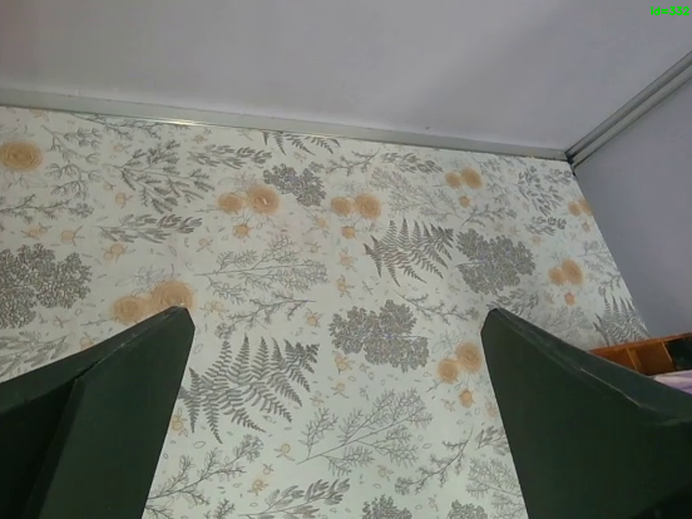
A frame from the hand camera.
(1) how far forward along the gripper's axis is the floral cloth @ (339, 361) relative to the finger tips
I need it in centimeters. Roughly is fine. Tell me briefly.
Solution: Around 18 cm forward.
